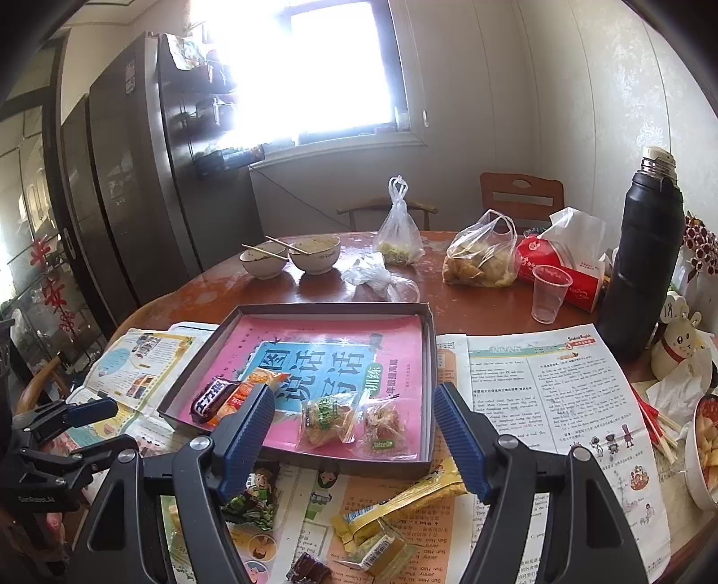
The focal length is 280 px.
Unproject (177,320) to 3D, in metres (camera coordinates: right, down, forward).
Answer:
(-0.379, 0.014, 0.496)

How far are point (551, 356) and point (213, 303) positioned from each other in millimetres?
618

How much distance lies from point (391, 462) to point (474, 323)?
26.0cm

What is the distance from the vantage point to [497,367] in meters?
0.301

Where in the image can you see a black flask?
(637, 264)

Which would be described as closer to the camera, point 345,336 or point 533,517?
point 533,517

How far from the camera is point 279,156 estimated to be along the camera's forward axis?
1.216 meters

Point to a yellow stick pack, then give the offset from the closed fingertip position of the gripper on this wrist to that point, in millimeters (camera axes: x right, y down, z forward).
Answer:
[396, 499], offset (29, 103, 44)

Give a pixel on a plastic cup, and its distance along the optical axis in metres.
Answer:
[549, 294], 0.330 metres

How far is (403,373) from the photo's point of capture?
0.305 m

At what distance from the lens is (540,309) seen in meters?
0.357

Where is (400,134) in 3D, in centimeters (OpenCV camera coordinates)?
(20.8, -85.5, 109.5)

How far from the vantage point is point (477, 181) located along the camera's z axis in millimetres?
1154

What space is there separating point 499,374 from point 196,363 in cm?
39.1

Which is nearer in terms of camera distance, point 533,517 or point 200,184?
point 533,517

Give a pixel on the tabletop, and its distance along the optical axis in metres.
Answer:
(470, 311), 0.409 metres

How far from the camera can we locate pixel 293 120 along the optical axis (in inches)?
46.23

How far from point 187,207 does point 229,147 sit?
31.9 cm

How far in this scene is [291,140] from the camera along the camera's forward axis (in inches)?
47.60

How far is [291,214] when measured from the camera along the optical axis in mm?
1393

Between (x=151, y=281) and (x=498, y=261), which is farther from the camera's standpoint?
(x=151, y=281)
